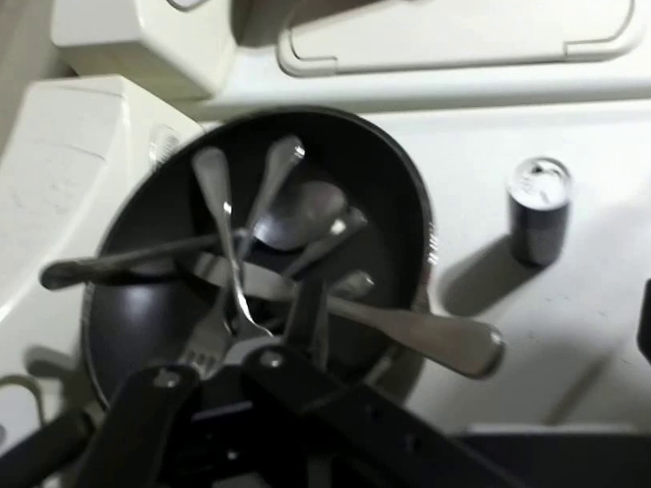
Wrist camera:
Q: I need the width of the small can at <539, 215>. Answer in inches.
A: Approximately 1.4 in.
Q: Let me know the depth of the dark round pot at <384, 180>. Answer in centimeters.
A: It's roughly 32.6 cm from the lens.
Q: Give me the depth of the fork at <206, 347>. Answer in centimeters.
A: 32.5 cm, roughly.
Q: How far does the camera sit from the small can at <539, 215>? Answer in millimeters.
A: About 348 mm.
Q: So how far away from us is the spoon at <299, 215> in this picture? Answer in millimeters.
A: Somewhere near 344 mm.
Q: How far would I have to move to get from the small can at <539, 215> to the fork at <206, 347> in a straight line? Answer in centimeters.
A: They're about 20.6 cm apart.
